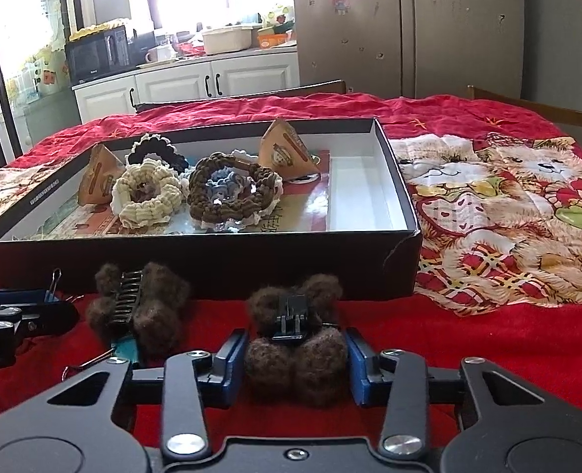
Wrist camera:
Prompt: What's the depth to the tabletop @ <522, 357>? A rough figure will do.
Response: 14 cm

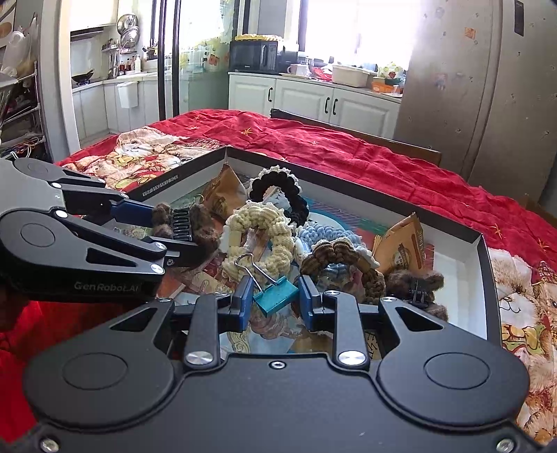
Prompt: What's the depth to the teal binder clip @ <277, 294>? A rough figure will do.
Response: 16 cm

